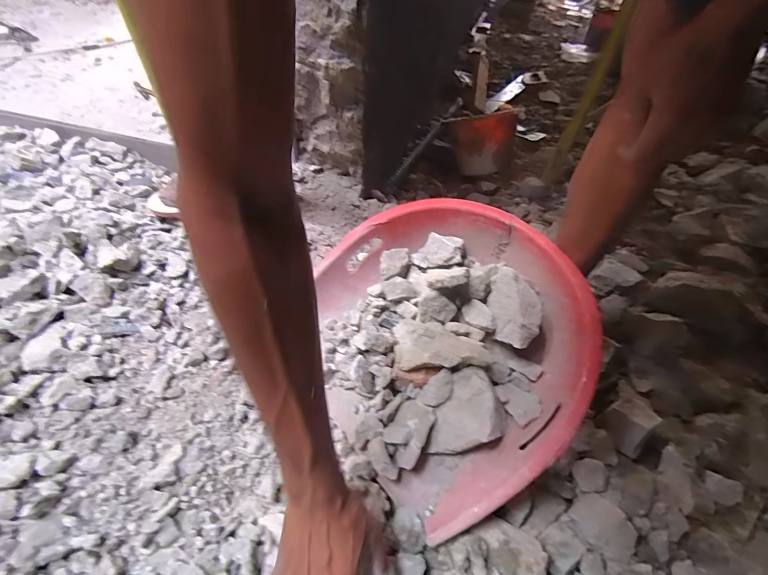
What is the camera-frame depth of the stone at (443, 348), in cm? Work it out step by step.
Edges: (395, 363), (494, 358)
True span parallel to the image plane ≈ 14.2 cm
Span in the image = sqrt((494 - 395)^2 + (363 - 358)^2) = 99 px
Focal length ≈ 370 px
Depth = focal length * true span / span in the image = 370 * 14.2 / 99 = 53.1 cm
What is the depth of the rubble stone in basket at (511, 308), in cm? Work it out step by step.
Edges: (503, 266), (523, 349)
True span parallel to the image plane ≈ 13.0 cm
Span in the image = sqrt((523 - 503)^2 + (349 - 266)^2) = 85 px
Depth = focal length * true span / span in the image = 370 * 13.0 / 85 = 56.6 cm
